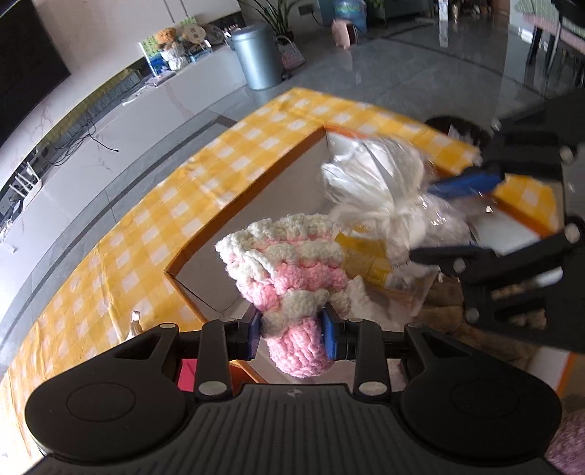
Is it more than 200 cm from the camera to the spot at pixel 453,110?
No
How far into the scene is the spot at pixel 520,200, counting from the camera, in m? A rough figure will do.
Depth: 0.27 m.
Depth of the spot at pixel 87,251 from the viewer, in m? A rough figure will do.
Depth: 1.05 m.
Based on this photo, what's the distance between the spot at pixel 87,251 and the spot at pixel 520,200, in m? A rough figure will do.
Roughly 1.52 m in a straight line.
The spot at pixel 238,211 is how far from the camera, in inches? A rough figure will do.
Depth: 9 in.
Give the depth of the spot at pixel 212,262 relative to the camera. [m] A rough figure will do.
Approximately 0.23 m.
